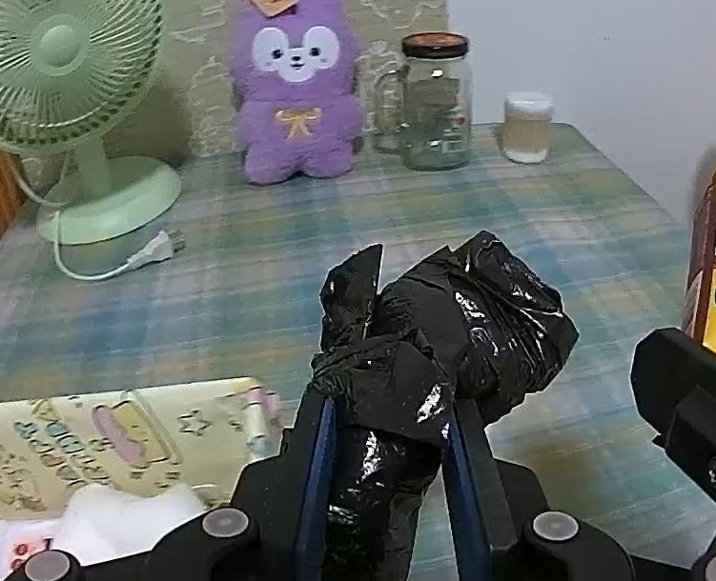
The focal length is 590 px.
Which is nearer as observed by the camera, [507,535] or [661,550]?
[507,535]

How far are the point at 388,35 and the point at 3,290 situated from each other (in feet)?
1.68

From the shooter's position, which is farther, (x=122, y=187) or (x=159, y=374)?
(x=122, y=187)

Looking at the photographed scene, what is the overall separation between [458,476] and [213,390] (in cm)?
18.0

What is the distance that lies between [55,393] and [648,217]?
55.0cm

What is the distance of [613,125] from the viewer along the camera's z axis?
0.76 m

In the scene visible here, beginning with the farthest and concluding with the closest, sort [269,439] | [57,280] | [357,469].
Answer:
[57,280], [269,439], [357,469]

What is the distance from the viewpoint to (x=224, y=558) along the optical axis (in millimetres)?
71

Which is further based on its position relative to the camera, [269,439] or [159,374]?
[159,374]

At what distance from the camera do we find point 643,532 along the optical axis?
0.893 feet

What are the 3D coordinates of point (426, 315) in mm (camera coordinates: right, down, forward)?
(16, 6, 132)

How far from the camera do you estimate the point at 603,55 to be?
0.69 meters

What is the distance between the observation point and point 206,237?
54.3 cm

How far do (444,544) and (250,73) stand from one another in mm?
495

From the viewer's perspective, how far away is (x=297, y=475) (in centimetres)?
9.2

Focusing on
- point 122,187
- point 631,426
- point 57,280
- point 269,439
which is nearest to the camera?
point 269,439

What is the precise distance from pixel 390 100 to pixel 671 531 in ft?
1.90

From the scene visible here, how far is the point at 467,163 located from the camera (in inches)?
25.01

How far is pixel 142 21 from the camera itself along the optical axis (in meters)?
0.45

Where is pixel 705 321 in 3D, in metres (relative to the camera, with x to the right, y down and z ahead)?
(0.068, 0.007, 0.101)

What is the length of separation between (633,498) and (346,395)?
0.831ft

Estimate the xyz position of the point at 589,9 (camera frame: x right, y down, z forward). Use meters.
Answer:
(0.299, -0.363, 0.654)

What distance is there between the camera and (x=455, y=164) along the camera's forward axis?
2.065 feet
